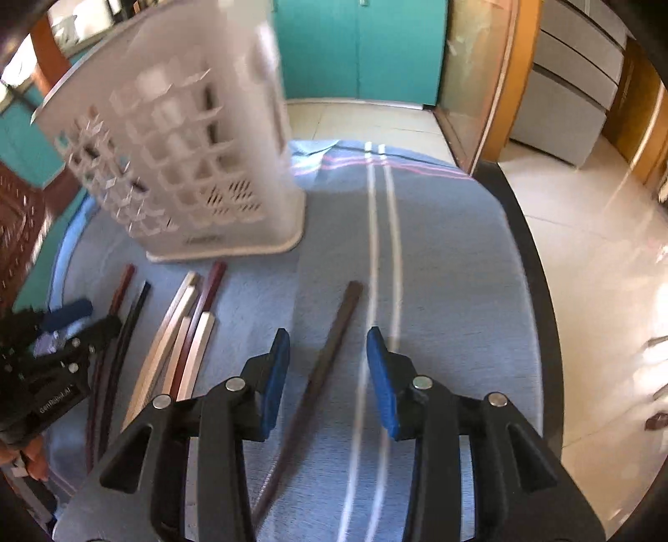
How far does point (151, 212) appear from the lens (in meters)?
0.120

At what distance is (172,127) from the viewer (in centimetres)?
7.7

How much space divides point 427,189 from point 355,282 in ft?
0.291

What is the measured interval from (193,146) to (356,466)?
0.508 feet

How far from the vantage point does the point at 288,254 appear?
0.502 feet

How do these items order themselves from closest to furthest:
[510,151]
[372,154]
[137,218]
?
1. [137,218]
2. [372,154]
3. [510,151]

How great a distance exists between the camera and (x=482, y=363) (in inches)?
3.98

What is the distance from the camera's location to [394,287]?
0.131m

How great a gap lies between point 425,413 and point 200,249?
15.4cm

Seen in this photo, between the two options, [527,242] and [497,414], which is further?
[527,242]

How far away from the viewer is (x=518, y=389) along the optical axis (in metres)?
0.088

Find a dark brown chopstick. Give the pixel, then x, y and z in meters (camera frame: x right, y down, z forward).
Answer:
[330,349], at (0.000, 0.038, 0.118)

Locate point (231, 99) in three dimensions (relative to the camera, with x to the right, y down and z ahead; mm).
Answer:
(-36, -62, 73)

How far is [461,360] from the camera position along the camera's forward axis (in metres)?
0.105

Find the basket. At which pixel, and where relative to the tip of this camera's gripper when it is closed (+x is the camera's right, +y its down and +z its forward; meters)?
(188, 146), offset (-0.061, -0.088, -0.042)

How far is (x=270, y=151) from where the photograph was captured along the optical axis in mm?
109

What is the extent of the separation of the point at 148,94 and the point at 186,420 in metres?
0.116

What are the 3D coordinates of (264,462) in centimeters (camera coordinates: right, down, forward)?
(-3.1, 9.1, 9.4)

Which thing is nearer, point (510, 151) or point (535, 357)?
point (535, 357)
